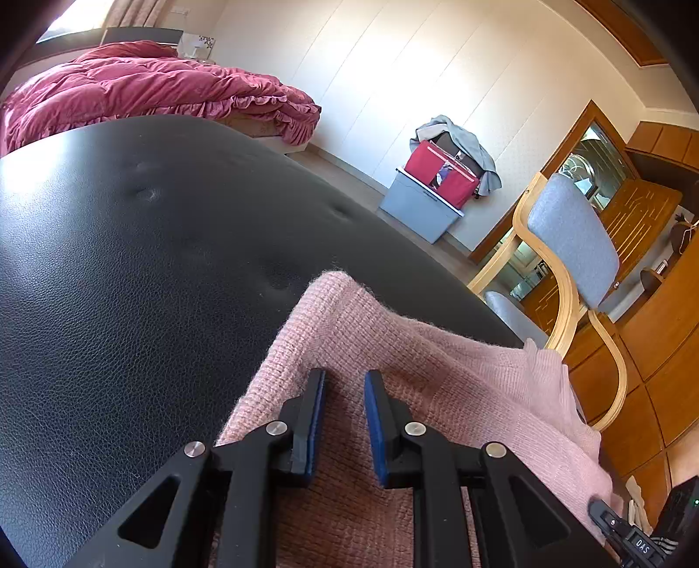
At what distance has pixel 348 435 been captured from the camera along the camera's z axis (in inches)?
4.15

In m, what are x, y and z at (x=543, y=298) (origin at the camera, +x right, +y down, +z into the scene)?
(1.955, -0.068, 2.121)

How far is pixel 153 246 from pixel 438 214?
1.945 metres

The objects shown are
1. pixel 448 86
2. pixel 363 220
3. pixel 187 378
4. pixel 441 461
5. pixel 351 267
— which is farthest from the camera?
pixel 448 86

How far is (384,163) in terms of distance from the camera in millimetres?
2021

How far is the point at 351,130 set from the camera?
192.8 centimetres

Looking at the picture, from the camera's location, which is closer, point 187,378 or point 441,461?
point 441,461

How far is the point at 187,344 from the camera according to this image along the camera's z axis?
10.4cm

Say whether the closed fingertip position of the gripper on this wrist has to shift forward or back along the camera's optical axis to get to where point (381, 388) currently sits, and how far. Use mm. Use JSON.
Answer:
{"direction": "back", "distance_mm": 28}

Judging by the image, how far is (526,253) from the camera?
2.653 metres

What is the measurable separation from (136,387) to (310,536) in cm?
8.9

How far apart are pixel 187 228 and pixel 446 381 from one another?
183 millimetres

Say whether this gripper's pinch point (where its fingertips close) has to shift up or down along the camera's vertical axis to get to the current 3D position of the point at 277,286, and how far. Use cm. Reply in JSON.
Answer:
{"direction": "up", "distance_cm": 4.5}

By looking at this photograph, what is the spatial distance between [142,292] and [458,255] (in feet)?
7.747

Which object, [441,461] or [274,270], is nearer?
[441,461]

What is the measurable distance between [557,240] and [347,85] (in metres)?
2.083

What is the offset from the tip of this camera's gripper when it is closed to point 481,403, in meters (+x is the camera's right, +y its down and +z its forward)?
(0.087, 0.027, 0.017)

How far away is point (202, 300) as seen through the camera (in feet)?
0.400

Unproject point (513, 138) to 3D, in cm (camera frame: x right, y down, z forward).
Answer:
(137.9, -134.9, 155.5)

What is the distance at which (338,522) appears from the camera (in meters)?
0.081

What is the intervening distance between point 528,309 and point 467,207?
1.212 metres

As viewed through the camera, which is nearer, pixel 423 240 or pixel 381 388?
pixel 381 388

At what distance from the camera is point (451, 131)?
1.456m

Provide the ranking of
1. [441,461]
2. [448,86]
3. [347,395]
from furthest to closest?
[448,86] → [347,395] → [441,461]

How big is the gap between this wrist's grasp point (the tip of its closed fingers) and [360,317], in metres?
0.030

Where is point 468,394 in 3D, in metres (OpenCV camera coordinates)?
(0.077, 0.054, 0.147)

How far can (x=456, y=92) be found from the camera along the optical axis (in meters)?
1.501
